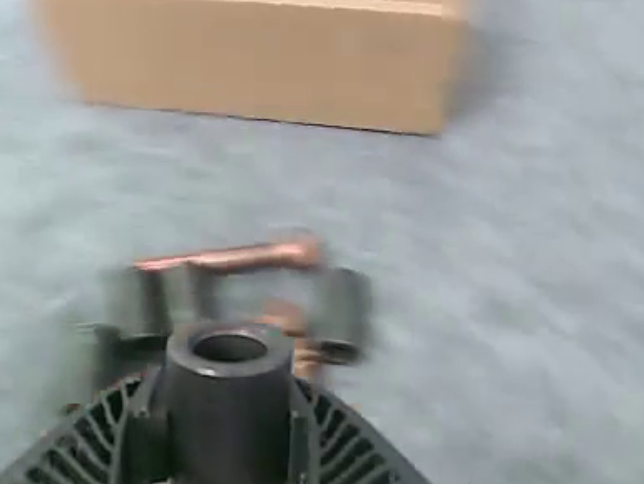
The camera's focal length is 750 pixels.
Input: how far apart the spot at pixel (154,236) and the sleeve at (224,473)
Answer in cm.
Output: approximately 21.8cm
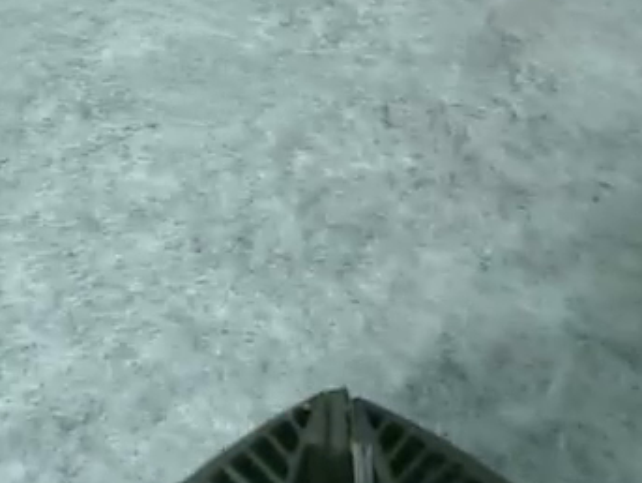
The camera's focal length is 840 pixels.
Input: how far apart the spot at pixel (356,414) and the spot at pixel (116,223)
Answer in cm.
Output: approximately 9.9cm
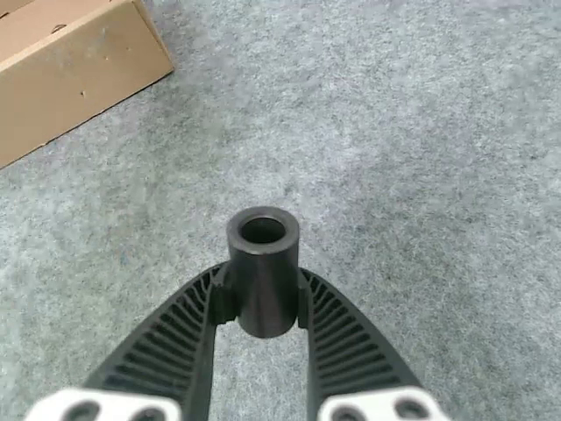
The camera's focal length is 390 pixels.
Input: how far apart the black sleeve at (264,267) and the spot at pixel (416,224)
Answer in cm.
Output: approximately 15.7cm
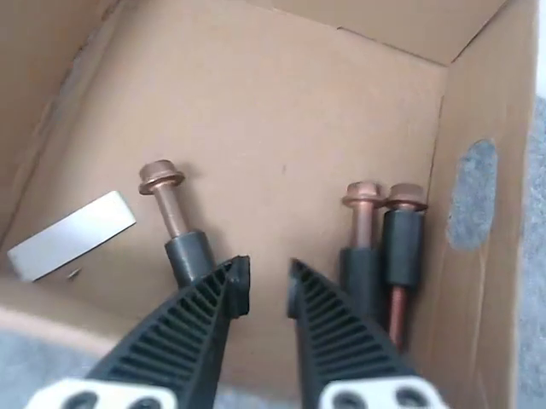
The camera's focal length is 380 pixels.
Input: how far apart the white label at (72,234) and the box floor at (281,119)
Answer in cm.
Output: approximately 11.1cm
